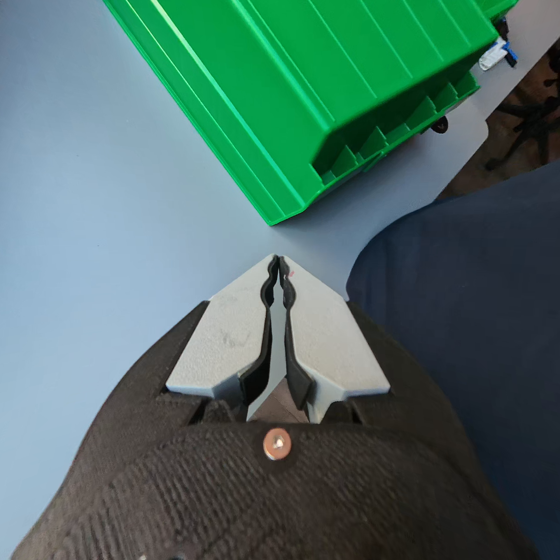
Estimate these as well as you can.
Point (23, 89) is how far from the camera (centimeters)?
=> Approximately 17.8 cm
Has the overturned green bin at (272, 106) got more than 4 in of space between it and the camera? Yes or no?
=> Yes
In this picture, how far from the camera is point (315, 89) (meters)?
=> Approximately 0.122 m
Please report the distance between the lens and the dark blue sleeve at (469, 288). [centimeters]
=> Approximately 14.6 cm
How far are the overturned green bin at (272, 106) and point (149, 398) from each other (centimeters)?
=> Approximately 15.7 cm
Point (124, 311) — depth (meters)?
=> Approximately 0.173 m
